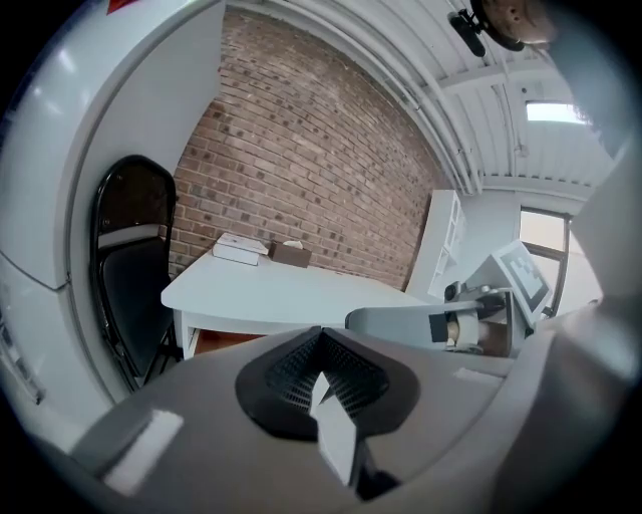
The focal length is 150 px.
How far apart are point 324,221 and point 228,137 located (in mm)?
738

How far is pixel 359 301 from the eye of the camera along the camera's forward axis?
0.56 m

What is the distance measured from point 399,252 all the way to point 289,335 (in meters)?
1.63

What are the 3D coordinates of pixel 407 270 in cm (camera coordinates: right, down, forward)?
(102.6, 17.3, 167.3)

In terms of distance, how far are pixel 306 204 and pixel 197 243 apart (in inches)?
25.26

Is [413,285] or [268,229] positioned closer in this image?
[268,229]

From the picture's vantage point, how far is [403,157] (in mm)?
1233

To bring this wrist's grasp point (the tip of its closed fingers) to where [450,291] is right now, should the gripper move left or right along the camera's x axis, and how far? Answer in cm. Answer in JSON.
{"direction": "right", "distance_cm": 14.0}

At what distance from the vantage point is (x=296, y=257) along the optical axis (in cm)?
78.9

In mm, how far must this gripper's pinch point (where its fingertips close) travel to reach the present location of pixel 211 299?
257

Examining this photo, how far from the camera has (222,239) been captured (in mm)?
509

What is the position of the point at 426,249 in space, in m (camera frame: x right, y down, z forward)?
(1.159, -0.074, 1.486)

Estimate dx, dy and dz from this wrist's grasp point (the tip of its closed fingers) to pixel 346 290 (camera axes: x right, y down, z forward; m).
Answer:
(0.102, 0.101, 0.553)

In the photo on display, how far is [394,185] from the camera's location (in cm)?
123.6

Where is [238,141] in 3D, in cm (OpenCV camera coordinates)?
(-43.4, -59.7, 61.7)

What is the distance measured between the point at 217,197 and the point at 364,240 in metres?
1.04

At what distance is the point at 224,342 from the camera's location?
1.372ft

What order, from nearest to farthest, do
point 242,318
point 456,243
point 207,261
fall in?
point 242,318, point 207,261, point 456,243

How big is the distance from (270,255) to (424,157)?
6.639 feet

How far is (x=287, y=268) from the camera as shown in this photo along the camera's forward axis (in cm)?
69.9

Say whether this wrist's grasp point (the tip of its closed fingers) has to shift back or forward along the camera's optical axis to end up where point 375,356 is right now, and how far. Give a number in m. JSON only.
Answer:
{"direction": "back", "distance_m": 0.043}

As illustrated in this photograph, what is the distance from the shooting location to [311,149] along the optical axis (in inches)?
32.07

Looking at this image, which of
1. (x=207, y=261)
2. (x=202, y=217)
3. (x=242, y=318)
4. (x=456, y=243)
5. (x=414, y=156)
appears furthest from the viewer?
(x=456, y=243)

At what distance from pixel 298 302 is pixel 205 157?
82.1 cm

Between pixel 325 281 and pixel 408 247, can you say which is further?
pixel 408 247

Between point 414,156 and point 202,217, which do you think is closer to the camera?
point 202,217

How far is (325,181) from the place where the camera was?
2.984 feet
